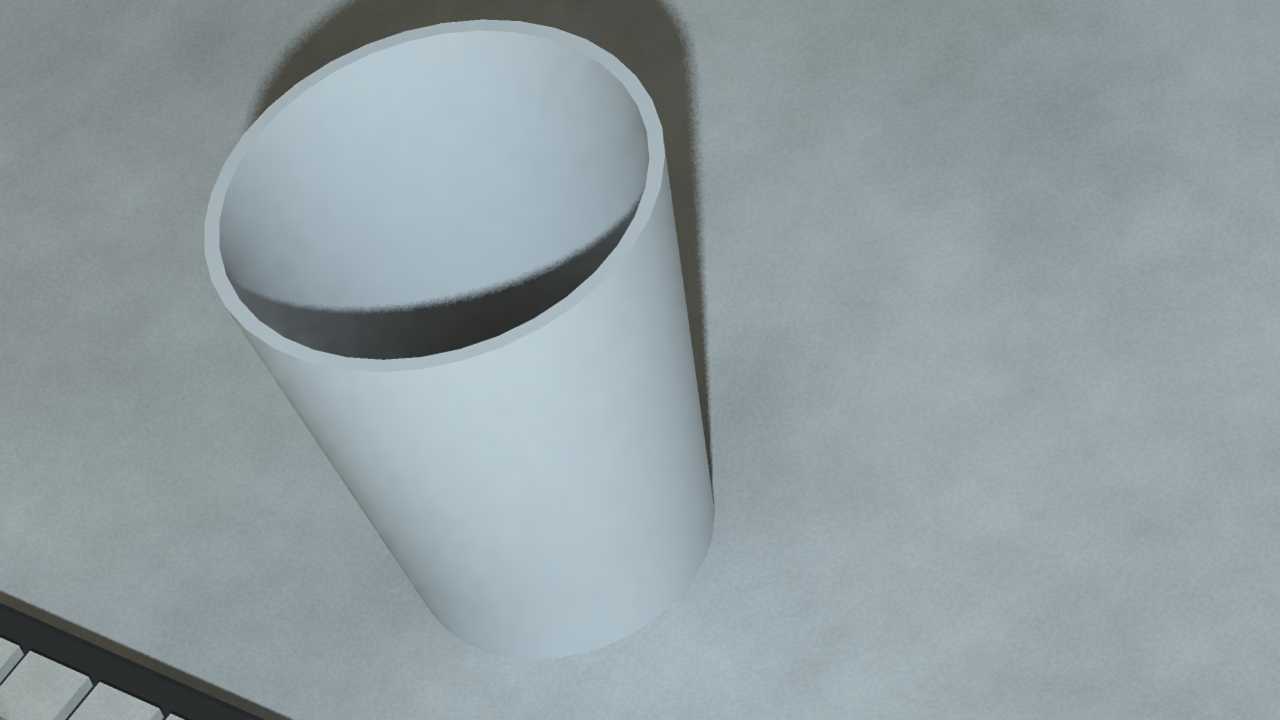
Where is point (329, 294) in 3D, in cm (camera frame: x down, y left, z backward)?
(-1.3, 6.2, -96.1)

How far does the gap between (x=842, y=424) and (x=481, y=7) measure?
0.163 meters

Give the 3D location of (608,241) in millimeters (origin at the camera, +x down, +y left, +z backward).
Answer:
(-24, 6, -965)

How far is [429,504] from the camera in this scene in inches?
36.45

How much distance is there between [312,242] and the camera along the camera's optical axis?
954 millimetres

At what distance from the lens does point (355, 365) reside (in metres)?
0.889

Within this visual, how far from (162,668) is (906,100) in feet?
0.675

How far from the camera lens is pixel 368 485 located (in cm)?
93.1

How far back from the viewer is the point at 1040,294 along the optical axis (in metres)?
1.005

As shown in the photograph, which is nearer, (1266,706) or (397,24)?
(1266,706)

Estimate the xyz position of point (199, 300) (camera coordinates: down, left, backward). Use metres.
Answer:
(-0.013, 0.097, -1.061)

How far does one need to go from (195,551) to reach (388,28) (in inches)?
6.01

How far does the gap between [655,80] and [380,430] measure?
0.191m

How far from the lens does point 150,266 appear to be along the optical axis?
1.071 metres

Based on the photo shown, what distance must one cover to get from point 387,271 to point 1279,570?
0.616 feet

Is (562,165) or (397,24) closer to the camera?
(562,165)

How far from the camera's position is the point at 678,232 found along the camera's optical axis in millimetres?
1041

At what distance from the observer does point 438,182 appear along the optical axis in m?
0.965

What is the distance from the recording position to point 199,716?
0.963m

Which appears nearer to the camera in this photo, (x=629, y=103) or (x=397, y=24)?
(x=629, y=103)

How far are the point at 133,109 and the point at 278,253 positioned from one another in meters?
0.172
